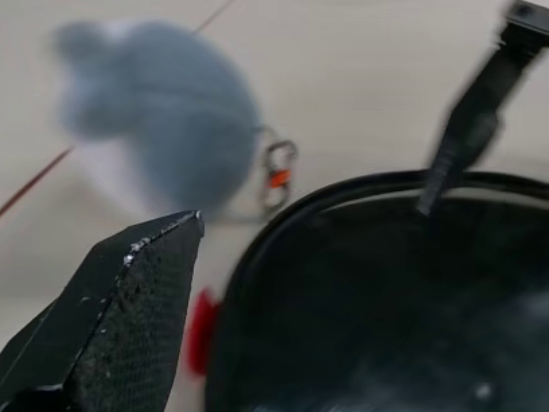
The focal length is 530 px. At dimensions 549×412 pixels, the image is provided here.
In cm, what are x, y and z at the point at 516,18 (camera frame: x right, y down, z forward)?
(8.4, -6.6, 17.4)

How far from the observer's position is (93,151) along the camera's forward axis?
6.95 inches

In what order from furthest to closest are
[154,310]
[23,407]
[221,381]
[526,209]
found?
[526,209] > [221,381] > [154,310] > [23,407]

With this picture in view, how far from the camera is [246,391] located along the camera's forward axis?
145mm

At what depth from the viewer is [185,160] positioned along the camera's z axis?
186 mm

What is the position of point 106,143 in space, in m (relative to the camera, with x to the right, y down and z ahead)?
(-0.052, -0.020, 0.174)

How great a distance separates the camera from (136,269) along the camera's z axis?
76mm

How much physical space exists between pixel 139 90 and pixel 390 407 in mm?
121

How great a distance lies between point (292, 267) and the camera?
181 millimetres

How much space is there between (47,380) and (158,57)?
13.3cm

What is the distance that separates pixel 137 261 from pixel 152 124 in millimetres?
106

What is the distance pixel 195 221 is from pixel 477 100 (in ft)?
0.427

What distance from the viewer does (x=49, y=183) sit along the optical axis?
0.224 m

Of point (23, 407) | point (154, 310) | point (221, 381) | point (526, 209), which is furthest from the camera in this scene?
point (526, 209)

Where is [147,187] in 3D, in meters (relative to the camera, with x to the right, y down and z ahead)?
(-0.043, -0.006, 0.186)

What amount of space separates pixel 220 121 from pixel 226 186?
0.084 ft

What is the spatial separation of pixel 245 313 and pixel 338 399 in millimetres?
38

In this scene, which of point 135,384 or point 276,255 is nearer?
point 135,384

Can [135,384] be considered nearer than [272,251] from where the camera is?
Yes

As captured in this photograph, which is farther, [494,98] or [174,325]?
[494,98]

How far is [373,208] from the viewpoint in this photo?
0.668 feet

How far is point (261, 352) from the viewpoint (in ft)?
0.511

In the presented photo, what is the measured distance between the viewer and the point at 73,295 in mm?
70
